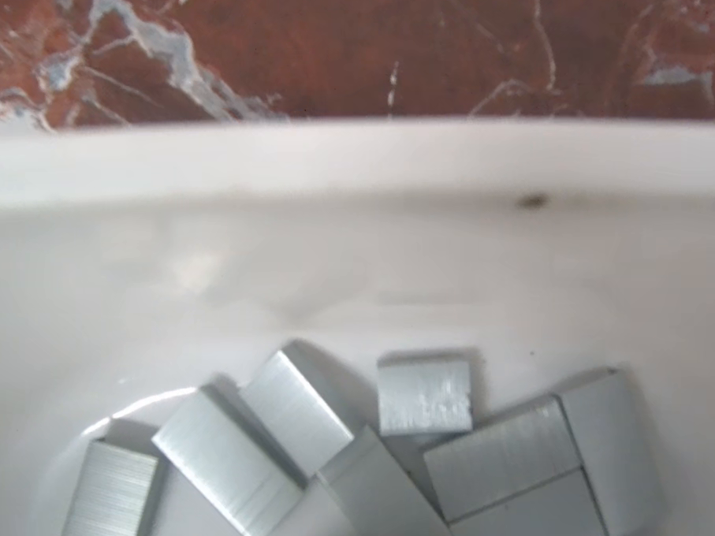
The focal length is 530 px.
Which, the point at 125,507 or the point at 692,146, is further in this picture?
the point at 125,507

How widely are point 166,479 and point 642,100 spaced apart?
119 millimetres

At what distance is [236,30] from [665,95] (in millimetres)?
92

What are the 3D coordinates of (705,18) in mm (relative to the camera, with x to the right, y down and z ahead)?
(77, -51, 117)

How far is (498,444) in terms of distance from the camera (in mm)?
94

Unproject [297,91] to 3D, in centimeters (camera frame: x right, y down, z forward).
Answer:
(-1.2, -3.4, 11.4)

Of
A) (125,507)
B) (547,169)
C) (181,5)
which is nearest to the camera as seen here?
(547,169)

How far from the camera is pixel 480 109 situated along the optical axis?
0.114 m

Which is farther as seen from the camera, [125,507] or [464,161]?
[125,507]

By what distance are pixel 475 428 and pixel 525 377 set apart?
1.4 cm

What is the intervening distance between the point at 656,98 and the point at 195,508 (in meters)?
0.121

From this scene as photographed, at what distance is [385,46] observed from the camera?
11.6 centimetres

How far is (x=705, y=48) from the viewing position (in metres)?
0.116

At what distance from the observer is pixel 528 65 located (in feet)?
0.378

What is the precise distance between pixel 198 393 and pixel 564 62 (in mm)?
97

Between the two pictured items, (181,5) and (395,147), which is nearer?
(395,147)

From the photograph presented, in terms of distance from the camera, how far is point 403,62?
0.115m

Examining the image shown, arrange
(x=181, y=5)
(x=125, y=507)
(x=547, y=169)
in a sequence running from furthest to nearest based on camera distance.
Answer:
(x=181, y=5) > (x=125, y=507) > (x=547, y=169)

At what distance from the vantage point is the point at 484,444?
0.094m

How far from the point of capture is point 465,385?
3.73 inches

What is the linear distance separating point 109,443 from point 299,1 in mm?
90

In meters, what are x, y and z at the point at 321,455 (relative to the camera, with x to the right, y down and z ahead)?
(-0.006, 0.031, 0.093)

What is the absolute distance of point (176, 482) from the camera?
96mm
